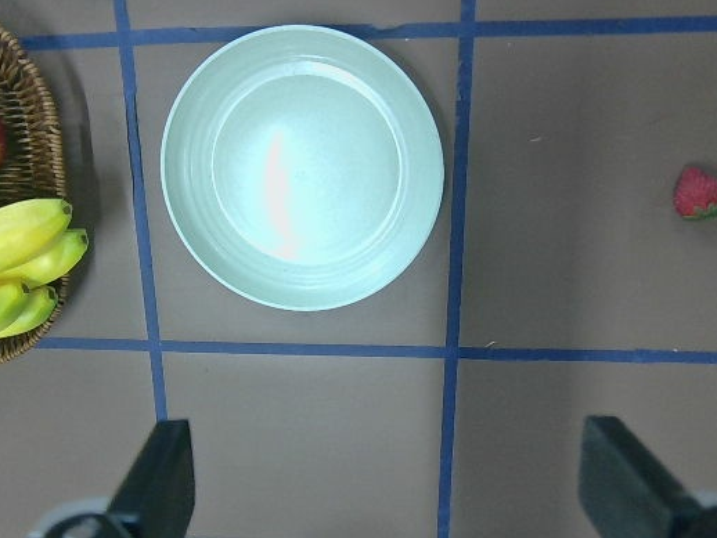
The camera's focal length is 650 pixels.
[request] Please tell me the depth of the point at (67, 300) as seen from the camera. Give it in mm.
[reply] Roughly 516 millimeters from the viewpoint.
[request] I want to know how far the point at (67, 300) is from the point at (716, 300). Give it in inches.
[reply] Straight line: 19.7 inches.
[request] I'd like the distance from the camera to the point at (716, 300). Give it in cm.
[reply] 48.3 centimeters or so.
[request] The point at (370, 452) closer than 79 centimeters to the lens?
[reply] Yes.
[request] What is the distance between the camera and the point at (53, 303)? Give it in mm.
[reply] About 471 millimeters.
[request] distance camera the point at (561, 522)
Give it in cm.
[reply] About 54.6 centimeters.
